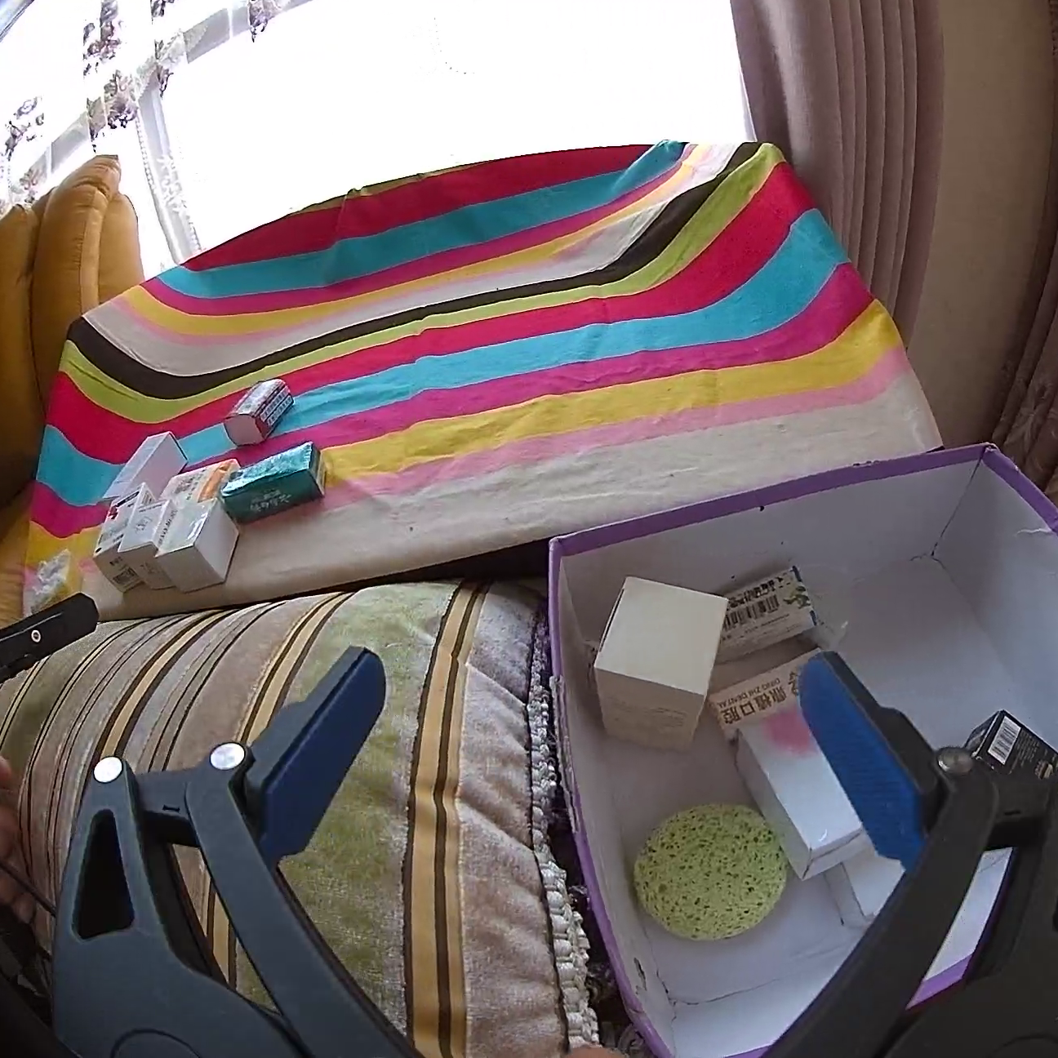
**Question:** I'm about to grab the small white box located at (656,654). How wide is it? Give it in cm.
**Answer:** 4.9

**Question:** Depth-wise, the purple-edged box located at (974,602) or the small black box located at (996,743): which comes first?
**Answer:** small black box

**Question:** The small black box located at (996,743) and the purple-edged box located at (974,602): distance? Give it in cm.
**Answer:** 12.8

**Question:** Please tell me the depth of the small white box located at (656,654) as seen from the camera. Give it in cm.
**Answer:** 20.8

